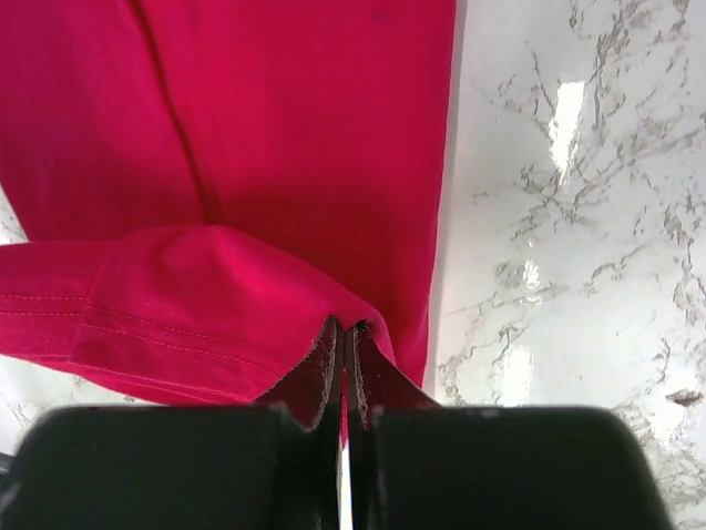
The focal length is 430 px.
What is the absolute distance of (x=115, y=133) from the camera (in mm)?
189

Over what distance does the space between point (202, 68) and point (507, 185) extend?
0.12m

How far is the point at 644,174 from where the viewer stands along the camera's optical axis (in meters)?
0.15

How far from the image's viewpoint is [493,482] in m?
0.03

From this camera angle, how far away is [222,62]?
158 millimetres

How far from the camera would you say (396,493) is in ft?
0.10

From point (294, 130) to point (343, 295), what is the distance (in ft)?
0.21

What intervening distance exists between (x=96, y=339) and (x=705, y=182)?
0.23m

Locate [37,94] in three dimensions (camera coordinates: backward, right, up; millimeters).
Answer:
(-191, -141, 76)

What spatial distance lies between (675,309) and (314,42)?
169 mm

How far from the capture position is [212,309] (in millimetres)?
168

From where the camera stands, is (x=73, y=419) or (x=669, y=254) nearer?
(x=73, y=419)

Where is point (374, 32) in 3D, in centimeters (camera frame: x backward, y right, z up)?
(-13.9, 0.7, 7.5)

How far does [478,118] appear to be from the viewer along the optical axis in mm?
152

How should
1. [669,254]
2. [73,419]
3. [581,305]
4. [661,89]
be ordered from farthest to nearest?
[581,305] > [669,254] > [661,89] > [73,419]

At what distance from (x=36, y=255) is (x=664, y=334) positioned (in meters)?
0.26

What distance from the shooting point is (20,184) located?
8.77 inches

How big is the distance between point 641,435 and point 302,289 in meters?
0.18

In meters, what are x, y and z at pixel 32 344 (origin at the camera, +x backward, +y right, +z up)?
(-0.171, -0.128, -0.032)

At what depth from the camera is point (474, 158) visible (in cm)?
15.9

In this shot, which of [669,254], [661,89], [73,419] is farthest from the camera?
[669,254]
